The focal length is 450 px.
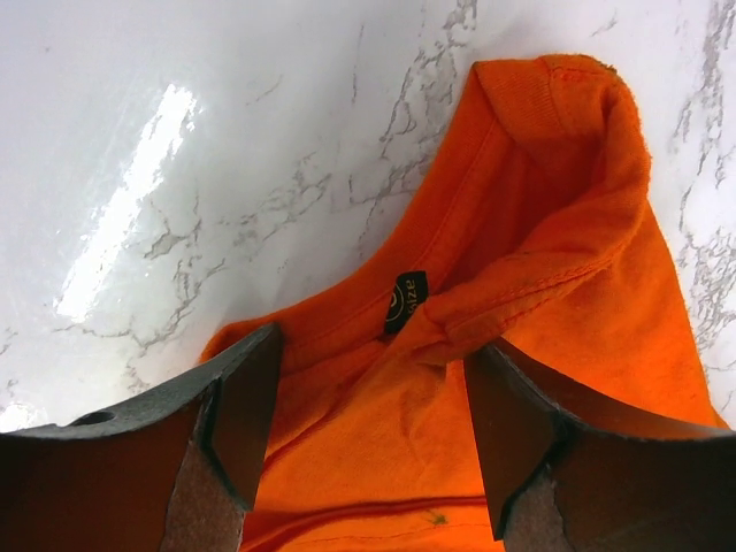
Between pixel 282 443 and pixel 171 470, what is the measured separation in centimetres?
8.5

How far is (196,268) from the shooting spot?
0.457 ft

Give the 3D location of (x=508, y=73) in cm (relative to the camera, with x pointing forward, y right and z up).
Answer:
(13.3, 4.0, 6.1)

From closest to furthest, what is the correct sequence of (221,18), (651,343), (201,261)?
(221,18) → (201,261) → (651,343)

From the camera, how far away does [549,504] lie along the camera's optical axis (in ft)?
0.25

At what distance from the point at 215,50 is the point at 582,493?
0.13 m

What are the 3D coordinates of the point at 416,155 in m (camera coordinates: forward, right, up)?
(0.143, 0.013, 0.039)

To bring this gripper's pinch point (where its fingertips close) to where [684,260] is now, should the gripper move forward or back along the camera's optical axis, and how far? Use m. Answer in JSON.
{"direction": "forward", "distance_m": 0.036}

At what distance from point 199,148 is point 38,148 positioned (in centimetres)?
4.1

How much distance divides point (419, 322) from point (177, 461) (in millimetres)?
82

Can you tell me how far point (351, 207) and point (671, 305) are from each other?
122 mm

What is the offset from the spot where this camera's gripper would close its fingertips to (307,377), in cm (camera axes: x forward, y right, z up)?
(0.1, -2.1, -1.5)

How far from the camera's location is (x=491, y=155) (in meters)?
0.14

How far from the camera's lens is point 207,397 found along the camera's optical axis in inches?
3.40

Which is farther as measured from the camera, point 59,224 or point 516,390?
point 59,224

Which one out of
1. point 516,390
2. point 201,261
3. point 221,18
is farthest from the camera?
point 201,261

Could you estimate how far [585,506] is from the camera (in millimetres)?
64

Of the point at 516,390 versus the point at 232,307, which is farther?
the point at 232,307

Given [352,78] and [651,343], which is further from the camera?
[651,343]

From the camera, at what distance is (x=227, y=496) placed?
9.4cm

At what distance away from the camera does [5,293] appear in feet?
0.42

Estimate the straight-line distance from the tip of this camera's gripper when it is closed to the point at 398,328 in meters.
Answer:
0.01

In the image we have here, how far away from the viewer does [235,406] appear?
0.10m

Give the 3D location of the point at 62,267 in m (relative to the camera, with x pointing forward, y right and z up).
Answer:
(0.130, -0.091, 0.003)

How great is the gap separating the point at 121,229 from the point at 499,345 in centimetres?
11.2

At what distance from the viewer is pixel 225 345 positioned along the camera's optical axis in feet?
0.48

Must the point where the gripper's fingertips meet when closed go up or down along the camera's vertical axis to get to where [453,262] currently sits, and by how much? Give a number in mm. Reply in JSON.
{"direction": "up", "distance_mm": 24}
